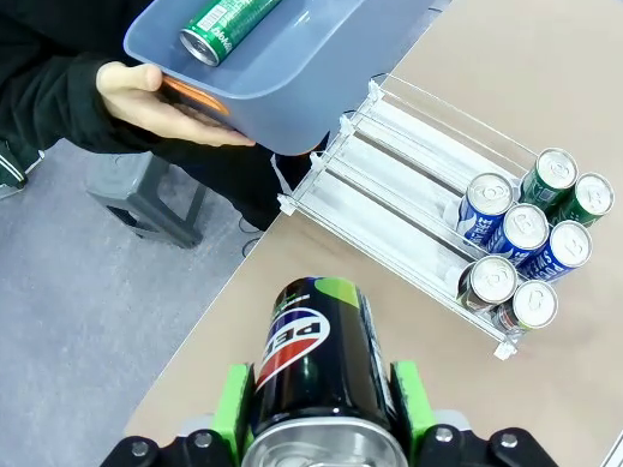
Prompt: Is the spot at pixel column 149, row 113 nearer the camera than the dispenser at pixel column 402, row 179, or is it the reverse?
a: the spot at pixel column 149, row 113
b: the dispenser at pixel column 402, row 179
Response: a

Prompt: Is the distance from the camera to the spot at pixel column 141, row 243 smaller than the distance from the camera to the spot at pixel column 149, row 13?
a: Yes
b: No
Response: b

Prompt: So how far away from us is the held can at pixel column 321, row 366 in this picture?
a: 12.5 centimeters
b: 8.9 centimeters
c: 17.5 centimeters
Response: a

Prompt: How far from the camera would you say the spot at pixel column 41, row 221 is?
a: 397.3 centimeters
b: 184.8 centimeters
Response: b

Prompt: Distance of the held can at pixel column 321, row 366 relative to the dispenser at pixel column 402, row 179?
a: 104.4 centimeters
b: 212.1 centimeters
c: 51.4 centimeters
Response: c

